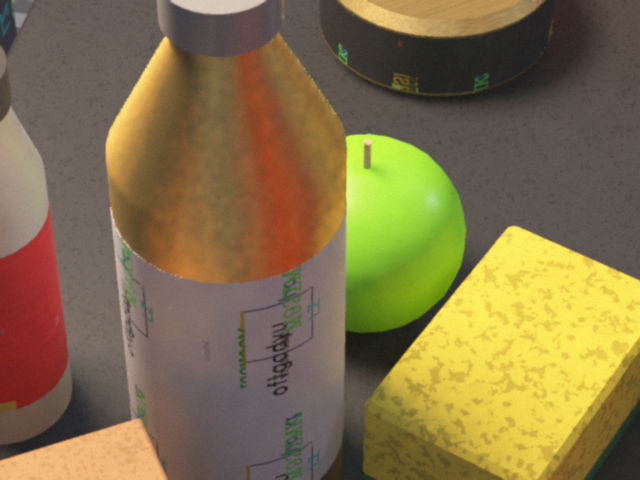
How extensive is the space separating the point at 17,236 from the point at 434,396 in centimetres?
12.5

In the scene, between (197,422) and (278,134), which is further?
(197,422)

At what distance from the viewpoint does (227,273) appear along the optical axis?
0.51 metres

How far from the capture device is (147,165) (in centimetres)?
50.1

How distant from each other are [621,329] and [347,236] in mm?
85

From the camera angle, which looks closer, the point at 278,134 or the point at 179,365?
the point at 278,134

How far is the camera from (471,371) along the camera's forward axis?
58.5 cm

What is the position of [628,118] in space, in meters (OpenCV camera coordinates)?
(0.108, -0.043, 0.717)

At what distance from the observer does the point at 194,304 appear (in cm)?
51.9

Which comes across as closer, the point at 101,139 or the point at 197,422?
the point at 197,422

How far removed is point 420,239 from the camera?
611 mm

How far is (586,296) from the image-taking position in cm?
60.5

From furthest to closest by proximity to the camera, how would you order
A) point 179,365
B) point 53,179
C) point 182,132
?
point 53,179 → point 179,365 → point 182,132

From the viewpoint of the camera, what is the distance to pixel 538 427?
1.873 ft

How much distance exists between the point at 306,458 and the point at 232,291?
3.13 inches

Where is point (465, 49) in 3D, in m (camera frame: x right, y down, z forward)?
(0.050, -0.066, 0.705)

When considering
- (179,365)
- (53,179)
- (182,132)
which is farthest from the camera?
(53,179)

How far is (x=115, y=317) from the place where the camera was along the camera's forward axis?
2.137ft

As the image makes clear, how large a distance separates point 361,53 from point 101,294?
133 millimetres

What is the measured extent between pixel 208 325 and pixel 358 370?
121mm

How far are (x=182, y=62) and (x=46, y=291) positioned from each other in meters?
0.12

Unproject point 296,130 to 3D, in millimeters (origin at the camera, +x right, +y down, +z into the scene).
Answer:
(-6, -27, 499)

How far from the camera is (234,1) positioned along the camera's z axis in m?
0.47
